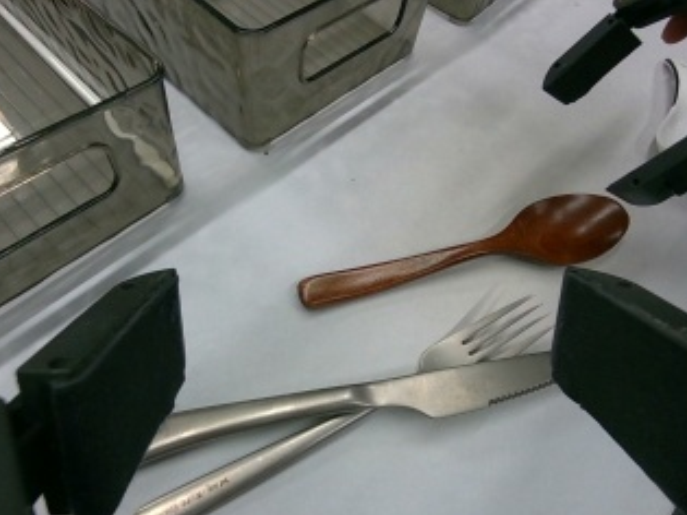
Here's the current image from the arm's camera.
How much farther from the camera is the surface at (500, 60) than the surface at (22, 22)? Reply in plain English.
The offset in depth of the surface at (500, 60) relative to the surface at (22, 22) is 2.2 inches.
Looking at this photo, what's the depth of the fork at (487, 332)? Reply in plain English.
The fork at (487, 332) lies at roughly 9.1 inches from the camera.
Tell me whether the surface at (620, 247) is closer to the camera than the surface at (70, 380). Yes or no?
No.
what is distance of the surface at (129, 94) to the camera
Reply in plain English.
Seen from the camera, the surface at (129, 94) lies at a depth of 7.0 inches.
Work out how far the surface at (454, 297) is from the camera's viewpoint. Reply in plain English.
The depth at the surface at (454, 297) is 9.4 inches.
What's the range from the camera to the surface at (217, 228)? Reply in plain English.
The depth at the surface at (217, 228) is 9.5 inches.
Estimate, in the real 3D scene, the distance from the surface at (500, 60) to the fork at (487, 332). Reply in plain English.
Measured in 3D, the distance from the surface at (500, 60) to the fork at (487, 332) is 8.4 inches.
